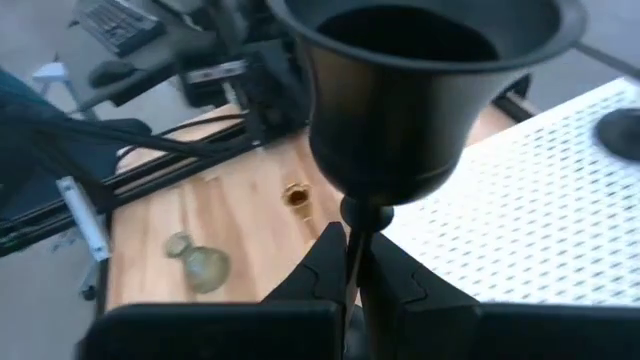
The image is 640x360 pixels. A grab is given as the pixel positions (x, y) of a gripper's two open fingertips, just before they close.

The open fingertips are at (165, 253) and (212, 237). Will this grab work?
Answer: Yes

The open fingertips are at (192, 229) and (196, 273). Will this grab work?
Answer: Yes

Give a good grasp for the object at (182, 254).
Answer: [[179, 271], [194, 238]]

